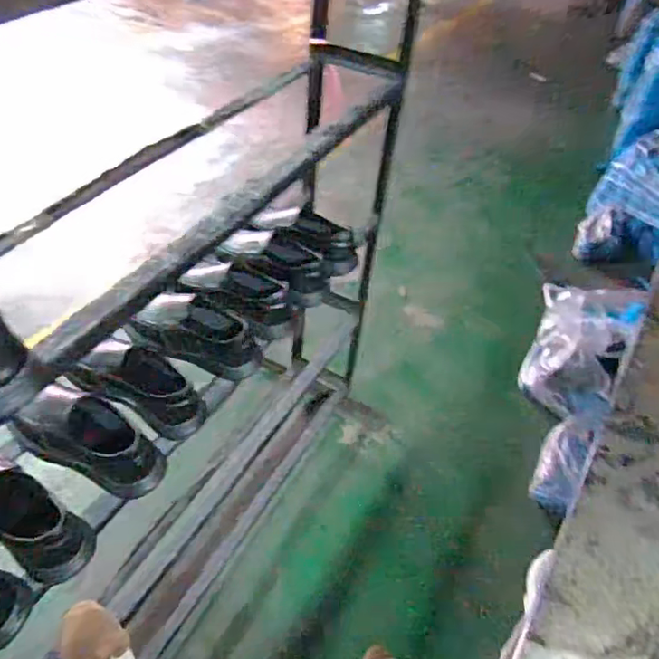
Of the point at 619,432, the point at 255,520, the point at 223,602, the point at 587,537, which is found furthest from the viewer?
the point at 255,520

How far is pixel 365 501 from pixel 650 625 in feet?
3.347

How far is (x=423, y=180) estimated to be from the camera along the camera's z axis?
279.9 centimetres

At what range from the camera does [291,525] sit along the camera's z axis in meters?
1.526

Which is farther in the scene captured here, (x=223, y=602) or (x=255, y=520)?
(x=255, y=520)

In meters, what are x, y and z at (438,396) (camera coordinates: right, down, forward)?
(0.377, 0.242, 2.024)

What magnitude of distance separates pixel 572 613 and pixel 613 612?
0.170ft

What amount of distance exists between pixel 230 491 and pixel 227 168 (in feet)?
5.507

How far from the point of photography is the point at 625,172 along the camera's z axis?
2467mm

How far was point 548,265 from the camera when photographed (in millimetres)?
2603

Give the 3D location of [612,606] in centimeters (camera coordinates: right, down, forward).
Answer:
(34.8, 34.6, 70.9)

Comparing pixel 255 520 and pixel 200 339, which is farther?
pixel 255 520

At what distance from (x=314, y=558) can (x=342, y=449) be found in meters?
0.314

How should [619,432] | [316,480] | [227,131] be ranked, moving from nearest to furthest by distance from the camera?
[619,432], [316,480], [227,131]

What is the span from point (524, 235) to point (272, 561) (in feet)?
6.232

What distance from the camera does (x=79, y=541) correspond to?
0.677m

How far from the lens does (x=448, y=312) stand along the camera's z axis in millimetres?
2857

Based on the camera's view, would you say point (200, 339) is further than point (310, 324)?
No

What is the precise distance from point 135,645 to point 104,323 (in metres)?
0.919

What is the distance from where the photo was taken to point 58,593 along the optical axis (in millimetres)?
1406

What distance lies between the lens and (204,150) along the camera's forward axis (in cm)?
254.9

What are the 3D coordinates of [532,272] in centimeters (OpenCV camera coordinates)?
(91.3, -24.9, 265.5)

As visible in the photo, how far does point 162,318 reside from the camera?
35.81 inches
